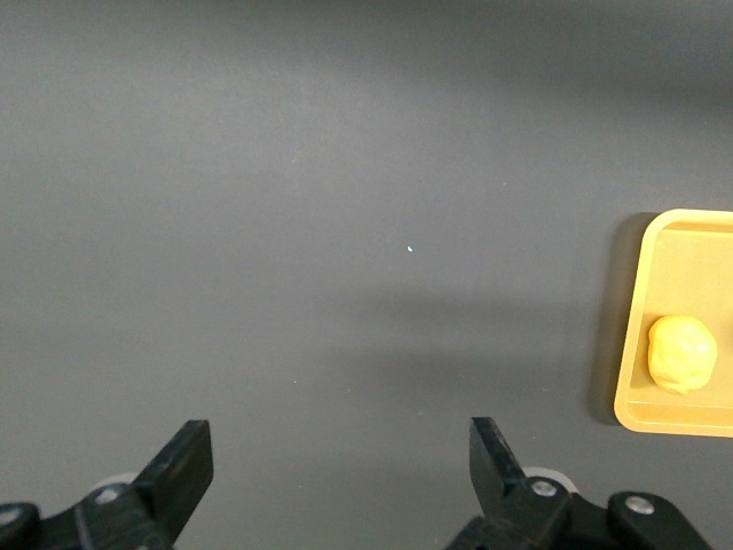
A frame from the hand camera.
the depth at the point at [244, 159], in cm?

49.8 cm.

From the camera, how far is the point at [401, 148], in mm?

494 mm.

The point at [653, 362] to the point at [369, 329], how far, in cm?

32.6 cm.

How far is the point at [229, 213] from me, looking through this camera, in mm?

510 mm.

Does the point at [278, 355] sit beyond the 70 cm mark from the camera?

No.

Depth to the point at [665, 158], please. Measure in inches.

19.4 in.

